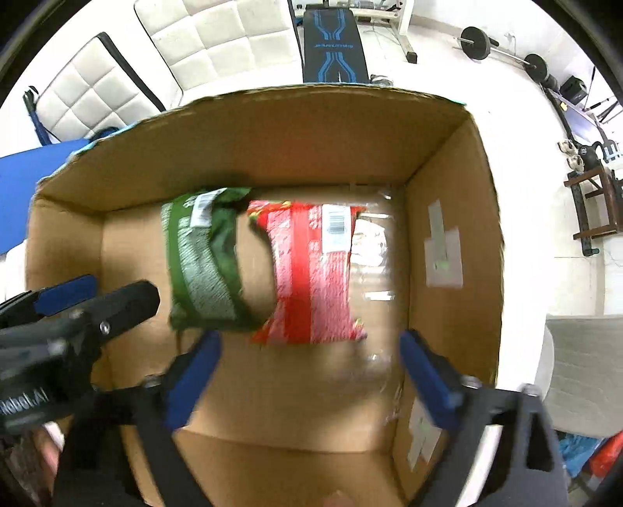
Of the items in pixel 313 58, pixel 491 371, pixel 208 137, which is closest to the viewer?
pixel 491 371

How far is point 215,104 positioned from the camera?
0.264 feet

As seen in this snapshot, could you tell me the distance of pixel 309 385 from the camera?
174 millimetres

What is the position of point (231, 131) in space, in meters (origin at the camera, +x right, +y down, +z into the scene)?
(-0.038, -0.065, 0.102)

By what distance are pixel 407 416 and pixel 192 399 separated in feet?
0.49

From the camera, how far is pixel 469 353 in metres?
0.09

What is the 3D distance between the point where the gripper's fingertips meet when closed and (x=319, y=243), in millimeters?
51

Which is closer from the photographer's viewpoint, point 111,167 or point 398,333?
point 111,167

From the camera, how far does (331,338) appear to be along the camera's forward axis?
14.5 centimetres

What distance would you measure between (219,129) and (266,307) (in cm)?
12.7

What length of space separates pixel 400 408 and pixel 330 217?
0.16m

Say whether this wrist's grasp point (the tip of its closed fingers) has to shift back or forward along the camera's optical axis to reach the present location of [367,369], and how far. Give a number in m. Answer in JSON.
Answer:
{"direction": "forward", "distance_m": 0.040}

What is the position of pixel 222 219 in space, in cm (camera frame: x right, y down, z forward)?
(-6.0, -3.1, 15.8)

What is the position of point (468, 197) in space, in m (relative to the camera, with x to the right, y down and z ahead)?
(0.072, -0.030, 0.089)

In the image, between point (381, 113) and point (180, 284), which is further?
point (180, 284)

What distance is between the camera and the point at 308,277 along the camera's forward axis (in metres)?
0.14

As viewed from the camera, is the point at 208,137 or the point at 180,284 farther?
the point at 180,284

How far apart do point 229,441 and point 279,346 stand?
4.68 inches

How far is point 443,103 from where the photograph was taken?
0.07 metres

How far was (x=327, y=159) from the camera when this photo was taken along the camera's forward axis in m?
0.14

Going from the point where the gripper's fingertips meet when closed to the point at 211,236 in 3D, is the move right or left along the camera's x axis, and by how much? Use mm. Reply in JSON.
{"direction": "left", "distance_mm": 66}

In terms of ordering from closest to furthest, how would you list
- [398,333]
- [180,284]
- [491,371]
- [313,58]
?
[491,371], [180,284], [398,333], [313,58]

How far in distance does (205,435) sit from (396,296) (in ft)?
0.73

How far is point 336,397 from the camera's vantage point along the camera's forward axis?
171mm

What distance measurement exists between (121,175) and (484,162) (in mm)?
213

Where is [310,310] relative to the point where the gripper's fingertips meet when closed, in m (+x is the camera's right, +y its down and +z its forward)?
(0.000, -0.008, 0.015)

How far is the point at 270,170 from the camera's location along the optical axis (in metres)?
0.15
